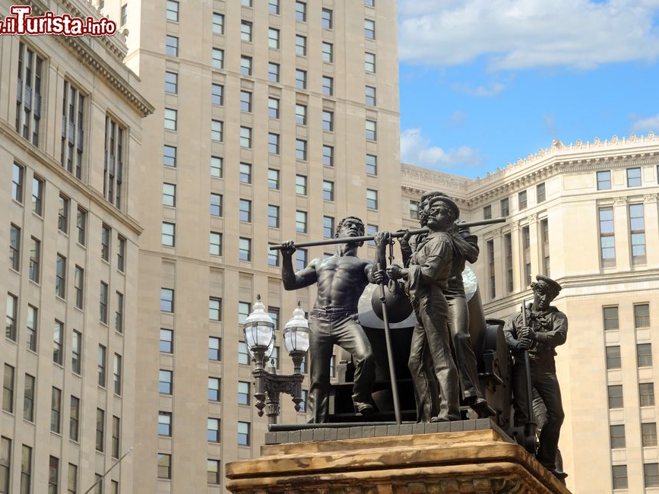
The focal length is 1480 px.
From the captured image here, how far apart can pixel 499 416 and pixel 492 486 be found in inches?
87.1

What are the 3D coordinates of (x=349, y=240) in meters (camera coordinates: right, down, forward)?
(0.19, -0.06, 14.18)

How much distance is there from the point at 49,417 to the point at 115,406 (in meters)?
8.27

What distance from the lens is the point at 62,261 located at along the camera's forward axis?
71.7 m

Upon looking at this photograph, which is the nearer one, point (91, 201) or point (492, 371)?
point (492, 371)

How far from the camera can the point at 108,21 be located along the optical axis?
66200 millimetres

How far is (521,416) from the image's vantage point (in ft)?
46.9

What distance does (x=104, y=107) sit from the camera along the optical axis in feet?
263

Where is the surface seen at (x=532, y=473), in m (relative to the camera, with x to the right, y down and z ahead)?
(1.63, 1.82, 11.87)

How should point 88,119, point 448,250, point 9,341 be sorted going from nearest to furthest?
point 448,250
point 9,341
point 88,119

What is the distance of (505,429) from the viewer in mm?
13840

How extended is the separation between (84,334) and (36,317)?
4.57 meters

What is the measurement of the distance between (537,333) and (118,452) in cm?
6250

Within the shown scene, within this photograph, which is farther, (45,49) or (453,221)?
(45,49)

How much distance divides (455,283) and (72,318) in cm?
6047

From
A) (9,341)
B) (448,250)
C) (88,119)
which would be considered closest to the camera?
(448,250)

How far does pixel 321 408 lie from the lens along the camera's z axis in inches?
527

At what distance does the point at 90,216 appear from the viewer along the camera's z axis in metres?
75.6

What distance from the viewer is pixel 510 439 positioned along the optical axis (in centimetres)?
1253

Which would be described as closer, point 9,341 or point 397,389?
point 397,389

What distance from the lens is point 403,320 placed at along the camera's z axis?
43.7ft

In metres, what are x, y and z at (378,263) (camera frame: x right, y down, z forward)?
(0.44, 0.15, 13.27)

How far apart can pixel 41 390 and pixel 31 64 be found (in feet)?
54.0
